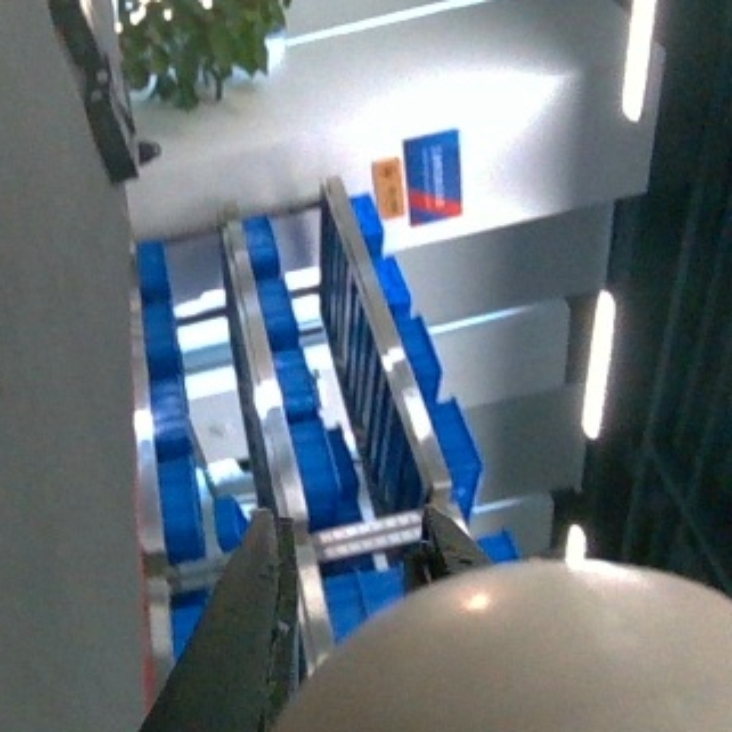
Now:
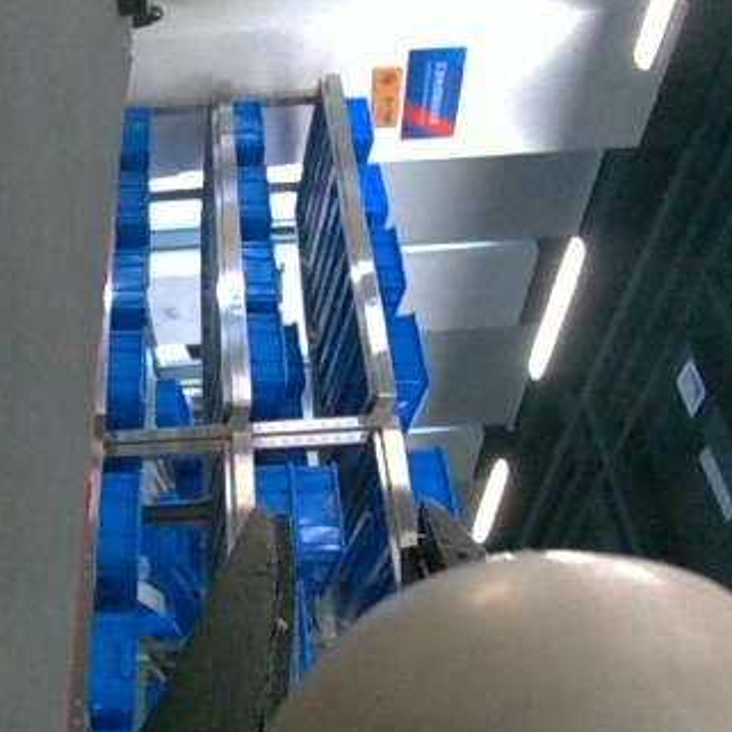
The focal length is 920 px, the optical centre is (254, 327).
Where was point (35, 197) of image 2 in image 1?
[51, 394]
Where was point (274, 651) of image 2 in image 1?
on the gripper
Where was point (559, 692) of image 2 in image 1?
on the gripper
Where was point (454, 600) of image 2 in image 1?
on the gripper
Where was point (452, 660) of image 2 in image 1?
on the gripper
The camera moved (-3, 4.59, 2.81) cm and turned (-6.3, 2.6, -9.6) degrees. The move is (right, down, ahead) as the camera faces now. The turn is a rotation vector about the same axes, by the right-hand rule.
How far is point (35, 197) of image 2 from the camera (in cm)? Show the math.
Match in image 1: (51, 394)
Lens distortion: small
Without the rotation = (51, 394) rotated by (6.3, -2.6, 9.6) degrees = (7, 255)
Parallax in y = 255 - 197 = 58 px
Pixels from centre = 255 - 327 = -72 px
Depth = (focal length * move down - pixels from centre * move ahead) / parallax = (920 * 4.59 - (-72) * 2.81) / 58 = (4222.8 - (-202.32)) / 58 = 4425.12 / 58 = 76.3 cm
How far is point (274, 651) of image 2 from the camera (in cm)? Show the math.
Match in image 1: it moves with the camera, so can't triangulate
Depth by eye ≈ 8.9 cm
